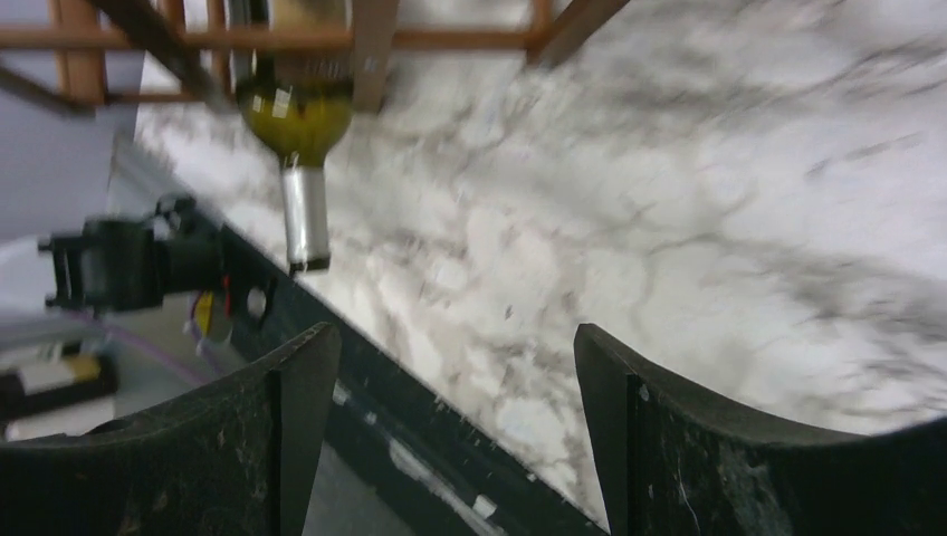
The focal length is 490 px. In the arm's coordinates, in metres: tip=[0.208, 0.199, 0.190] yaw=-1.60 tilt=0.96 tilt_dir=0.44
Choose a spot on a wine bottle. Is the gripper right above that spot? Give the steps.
Wine bottle: at (294, 97)
Where the gripper would land: (623, 287)
Error right in the image ≈ -0.180 m
Error up in the image ≈ 0.122 m
Image right, in the arm's axes = (cos(yaw), sin(yaw)) = (cos(-1.60), sin(-1.60)) = (-0.029, -1.000)
Image up, in the arm's axes = (-sin(yaw), cos(yaw)) = (1.000, -0.029)
Move = error right × image right + error up × image up = -0.180 × (-0.029, -1.000) + 0.122 × (1.000, -0.029) = (0.127, 0.176) m
New position = tip + move = (0.208, 0.199) + (0.127, 0.176) = (0.335, 0.375) m
Distance to move = √(0.127² + 0.176²) = 0.217 m
Lined up (within 0.02 m)? 0.217 ≥ 0.02, so no
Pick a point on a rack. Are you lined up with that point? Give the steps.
Rack: at (140, 27)
Where the gripper would land: (623, 287)
Error right in the image ≈ -0.160 m
Error up in the image ≈ 0.126 m
Image right, in the arm's axes = (cos(yaw), sin(yaw)) = (cos(-1.60), sin(-1.60)) = (-0.029, -1.000)
Image up, in the arm's axes = (-sin(yaw), cos(yaw)) = (1.000, -0.029)
Move = error right × image right + error up × image up = -0.160 × (-0.029, -1.000) + 0.126 × (1.000, -0.029) = (0.131, 0.156) m
New position = tip + move = (0.208, 0.199) + (0.131, 0.156) = (0.339, 0.355) m
Distance to move = √(0.131² + 0.156²) = 0.204 m
Lined up (within 0.02 m)? 0.204 ≥ 0.02, so no
